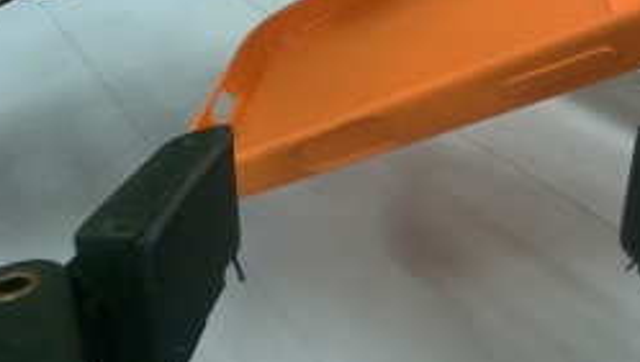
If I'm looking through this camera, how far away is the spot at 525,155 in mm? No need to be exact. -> That's 196 mm.
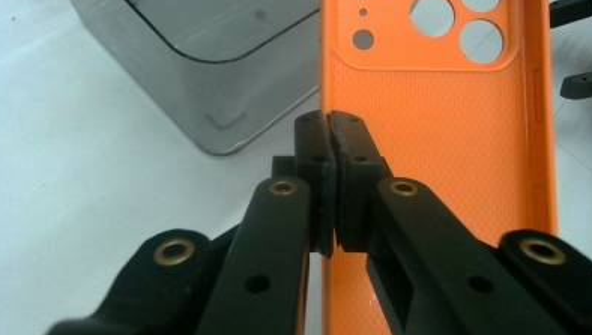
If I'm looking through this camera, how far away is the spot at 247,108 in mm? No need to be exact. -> That's 178 mm.
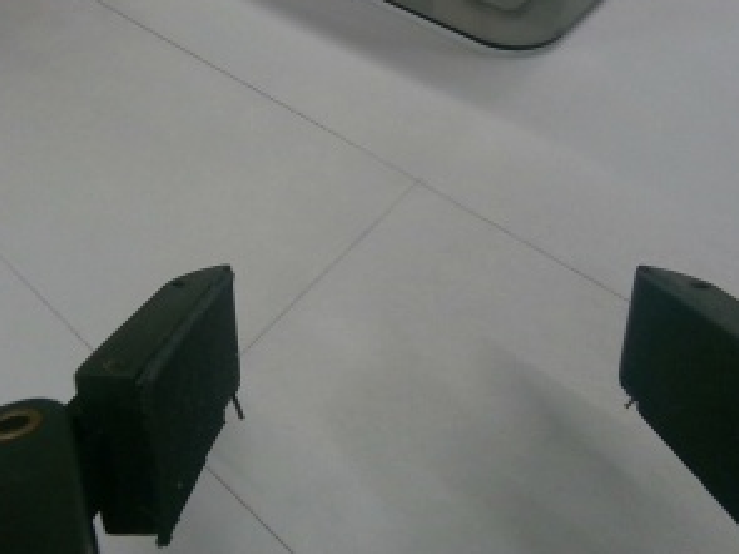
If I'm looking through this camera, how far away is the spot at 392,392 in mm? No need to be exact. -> That's 128 mm.
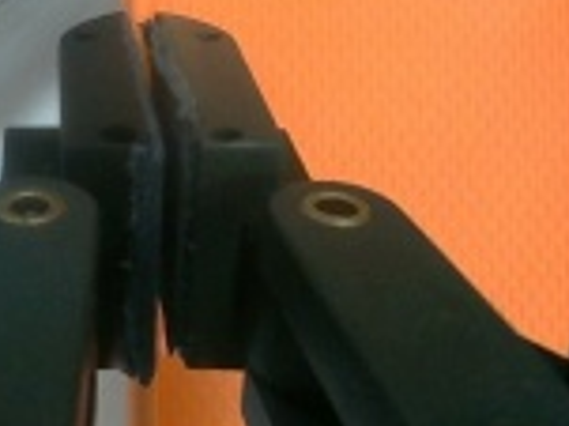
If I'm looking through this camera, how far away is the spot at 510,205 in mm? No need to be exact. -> That's 114 mm.
